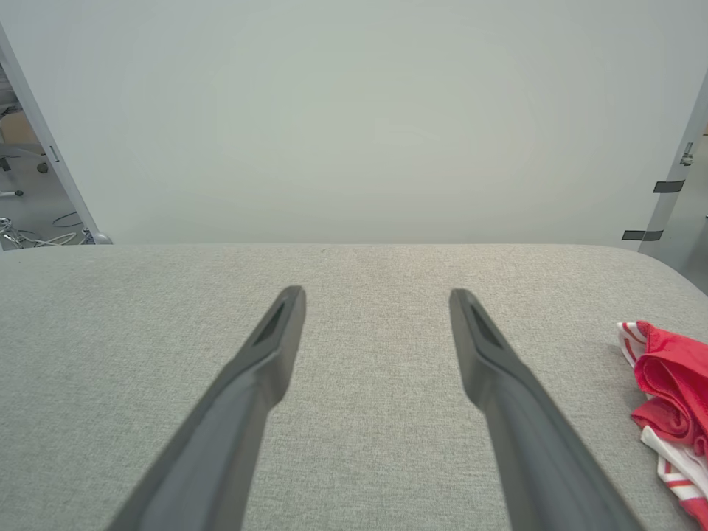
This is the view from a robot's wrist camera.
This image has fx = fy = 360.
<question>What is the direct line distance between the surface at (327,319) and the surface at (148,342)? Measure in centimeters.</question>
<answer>about 17.3 cm</answer>
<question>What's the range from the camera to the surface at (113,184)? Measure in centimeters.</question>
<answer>about 80.0 cm</answer>
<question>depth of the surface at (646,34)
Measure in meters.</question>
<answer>about 0.466 m</answer>
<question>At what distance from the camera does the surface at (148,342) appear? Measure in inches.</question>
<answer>about 14.0 in</answer>
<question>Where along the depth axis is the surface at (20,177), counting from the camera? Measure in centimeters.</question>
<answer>about 236.3 cm</answer>
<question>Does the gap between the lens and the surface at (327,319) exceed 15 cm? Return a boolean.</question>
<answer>true</answer>
